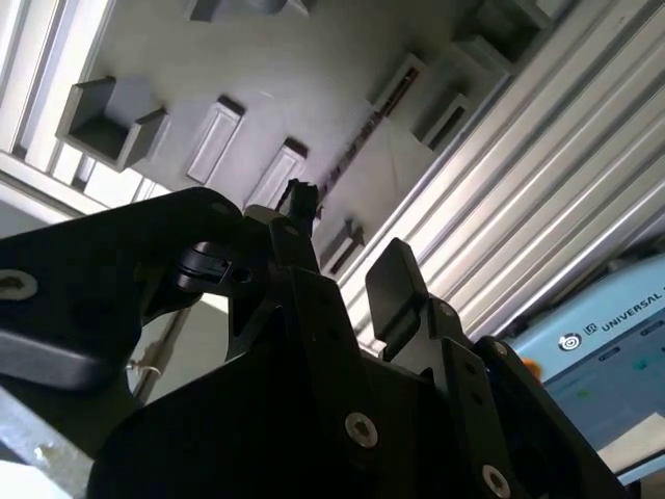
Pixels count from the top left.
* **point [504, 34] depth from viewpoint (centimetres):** 23.1
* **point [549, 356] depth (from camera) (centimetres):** 32.0
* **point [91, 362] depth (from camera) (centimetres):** 6.0
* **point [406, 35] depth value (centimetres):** 23.6
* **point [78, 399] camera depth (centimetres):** 6.1
